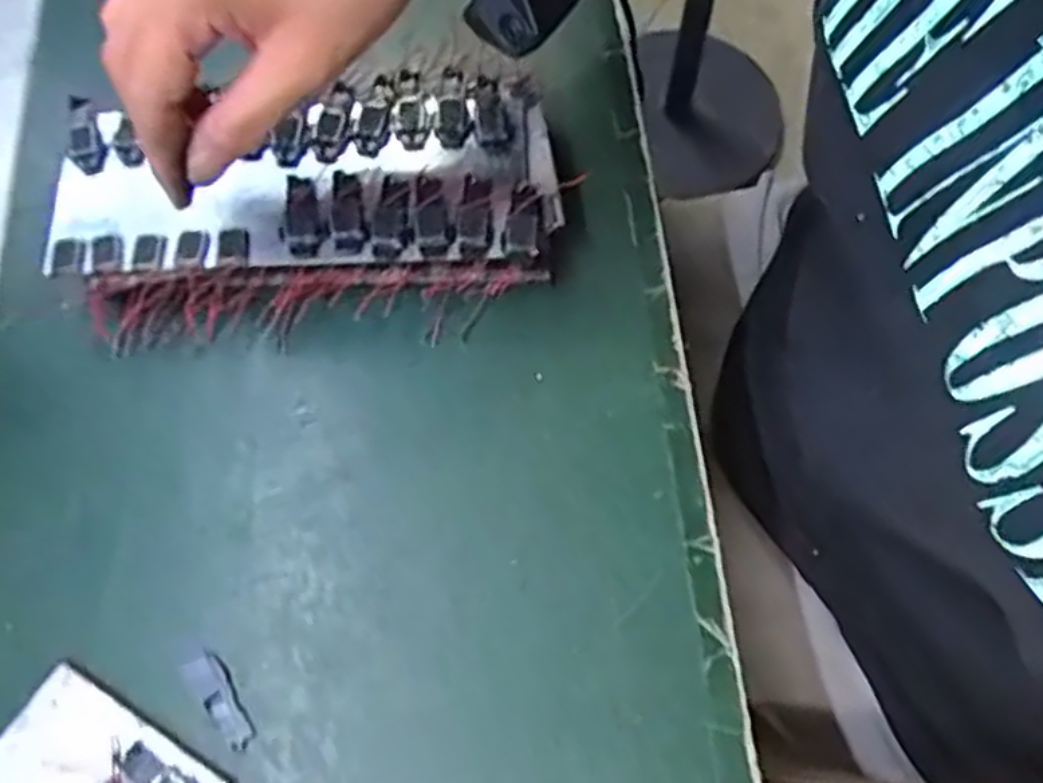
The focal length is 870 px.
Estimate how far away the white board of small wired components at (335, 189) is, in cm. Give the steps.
Opposite edges: (51, 218), (564, 208)
Physical size ≈ 22.3 cm
Size in pixels = sqrt((564 - 51)^2 + (218 - 208)^2) = 513 px
Distance = focal length * physical size / size in pixels = 870 * 22.3 / 513 = 37.8 cm
